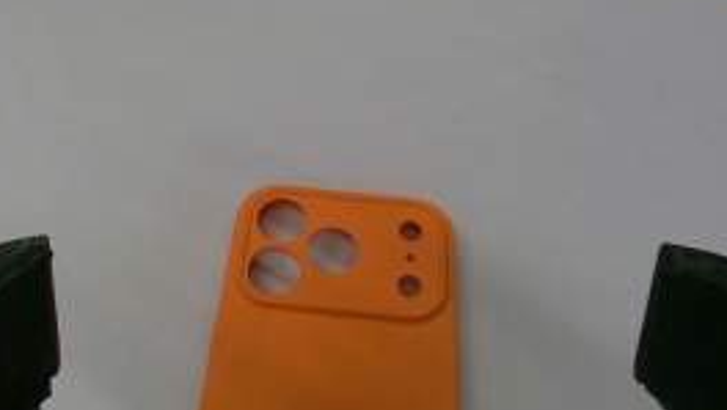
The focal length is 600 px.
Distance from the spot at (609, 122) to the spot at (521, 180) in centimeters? About 4.9 centimeters, straight-line.
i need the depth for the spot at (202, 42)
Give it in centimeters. About 25.7 centimeters.
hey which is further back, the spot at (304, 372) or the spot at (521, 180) The more distant is the spot at (521, 180).
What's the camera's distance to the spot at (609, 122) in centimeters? Roughly 25.0 centimeters.
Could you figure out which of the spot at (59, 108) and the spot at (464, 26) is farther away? The spot at (464, 26), I'd say.
